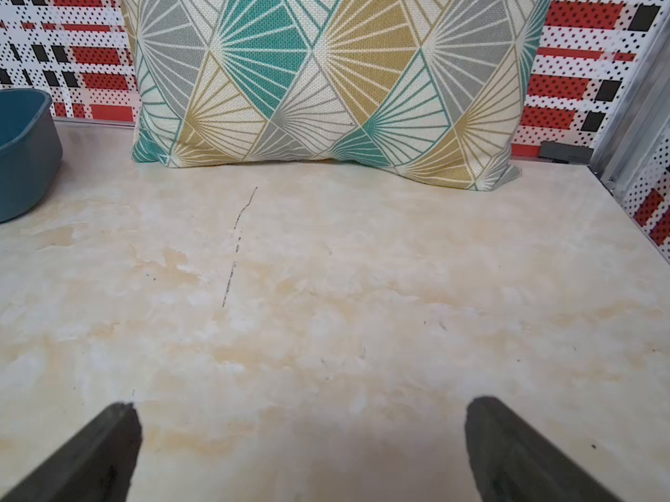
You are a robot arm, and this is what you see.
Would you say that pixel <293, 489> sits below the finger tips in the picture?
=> Yes.
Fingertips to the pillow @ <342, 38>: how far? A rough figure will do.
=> About 0.25 meters.
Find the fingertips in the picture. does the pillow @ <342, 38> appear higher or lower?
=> Higher.
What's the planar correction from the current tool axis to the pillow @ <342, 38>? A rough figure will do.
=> 0.03 meters right / 0.09 meters up.
